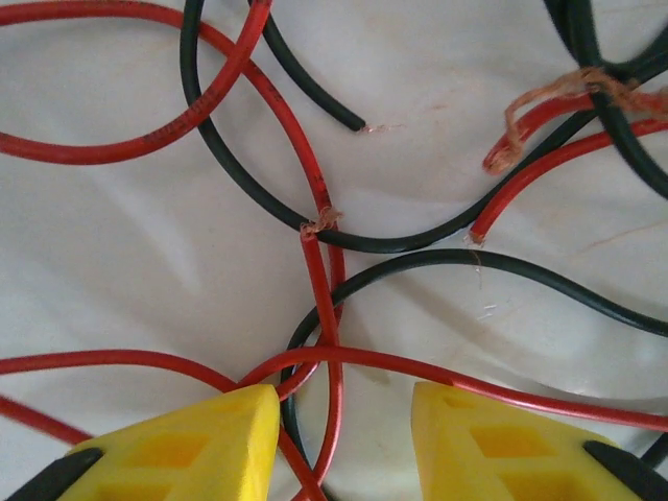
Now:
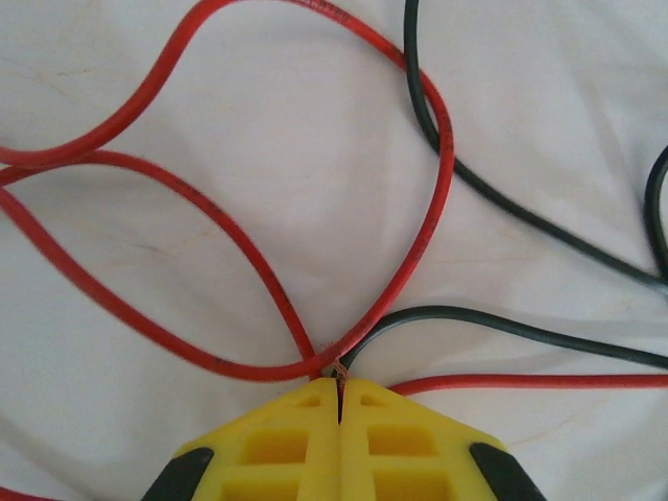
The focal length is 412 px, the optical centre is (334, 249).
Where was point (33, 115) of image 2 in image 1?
out of view
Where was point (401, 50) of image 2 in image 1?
out of view
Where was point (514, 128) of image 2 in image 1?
out of view
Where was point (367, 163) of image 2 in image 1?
out of view
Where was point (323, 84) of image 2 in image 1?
out of view
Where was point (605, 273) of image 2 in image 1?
out of view
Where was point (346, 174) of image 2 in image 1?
out of view
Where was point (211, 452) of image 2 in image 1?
on the gripper
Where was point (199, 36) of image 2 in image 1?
out of view
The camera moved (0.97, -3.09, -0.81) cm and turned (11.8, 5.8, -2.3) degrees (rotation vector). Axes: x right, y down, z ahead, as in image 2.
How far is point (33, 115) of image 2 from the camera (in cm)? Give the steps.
Match in image 1: out of view, so can't triangulate
Depth ~ 9.8 cm
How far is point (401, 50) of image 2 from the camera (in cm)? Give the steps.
Match in image 1: out of view, so can't triangulate
Depth ~ 10.4 cm
